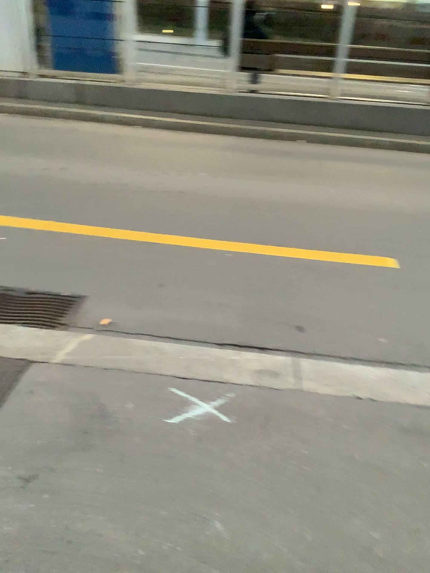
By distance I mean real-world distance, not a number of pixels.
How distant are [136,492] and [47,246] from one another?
7.14 feet

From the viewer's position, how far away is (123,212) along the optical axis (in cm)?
383

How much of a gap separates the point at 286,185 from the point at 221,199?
81 centimetres

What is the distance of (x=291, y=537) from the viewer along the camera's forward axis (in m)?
1.44

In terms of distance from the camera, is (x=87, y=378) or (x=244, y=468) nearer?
(x=244, y=468)

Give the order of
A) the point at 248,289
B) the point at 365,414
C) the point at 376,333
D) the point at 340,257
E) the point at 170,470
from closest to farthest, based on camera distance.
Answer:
the point at 170,470 → the point at 365,414 → the point at 376,333 → the point at 248,289 → the point at 340,257

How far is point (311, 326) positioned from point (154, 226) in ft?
5.16

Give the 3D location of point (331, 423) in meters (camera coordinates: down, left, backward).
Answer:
(0.57, -0.47, -1.89)

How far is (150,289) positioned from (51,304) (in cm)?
57

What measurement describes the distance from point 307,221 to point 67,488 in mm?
2961

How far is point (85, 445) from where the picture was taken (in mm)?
1683

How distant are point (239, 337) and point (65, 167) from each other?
308cm

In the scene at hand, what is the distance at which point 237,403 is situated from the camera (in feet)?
6.40

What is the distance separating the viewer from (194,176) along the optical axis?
475 cm

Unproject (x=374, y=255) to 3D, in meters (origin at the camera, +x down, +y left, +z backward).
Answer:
(-0.18, -1.16, -3.45)

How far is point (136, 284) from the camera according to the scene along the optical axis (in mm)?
2912

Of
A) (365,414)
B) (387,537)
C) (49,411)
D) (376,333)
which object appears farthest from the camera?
(376,333)

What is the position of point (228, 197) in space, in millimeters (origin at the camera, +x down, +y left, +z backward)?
(-757, -130, -4309)

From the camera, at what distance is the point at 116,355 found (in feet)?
7.10

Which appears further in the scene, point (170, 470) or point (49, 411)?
point (49, 411)

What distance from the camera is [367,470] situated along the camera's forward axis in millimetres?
1691

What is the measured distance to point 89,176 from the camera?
452cm
